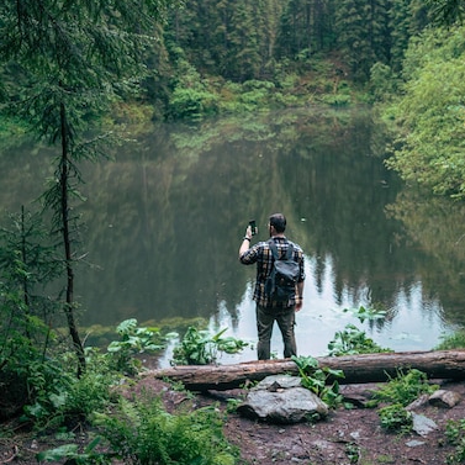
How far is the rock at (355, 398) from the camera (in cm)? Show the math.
Edge pixels: (342, 396), (373, 397)
Real span ≈ 30.5 cm
Span in pixels = sqrt((373 - 342)^2 + (397 - 396)^2) = 31 px
Focal length ≈ 630 px
Distance from the camera = focal length * real span / span in pixels = 630 * 30.5 / 31 = 619.8 cm
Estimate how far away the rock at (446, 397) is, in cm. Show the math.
Edge pixels: (429, 395), (459, 401)
Real span ≈ 26.6 cm
Span in pixels = sqrt((459 - 429)^2 + (401 - 395)^2) = 31 px
Distance from the camera = focal length * real span / span in pixels = 630 * 26.6 / 31 = 540.6 cm
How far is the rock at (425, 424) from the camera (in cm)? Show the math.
Edge pixels: (412, 425), (437, 425)
Real span ≈ 20.4 cm
Span in pixels = 437 - 412 = 25 px
Distance from the camera = focal length * real span / span in pixels = 630 * 20.4 / 25 = 514.1 cm
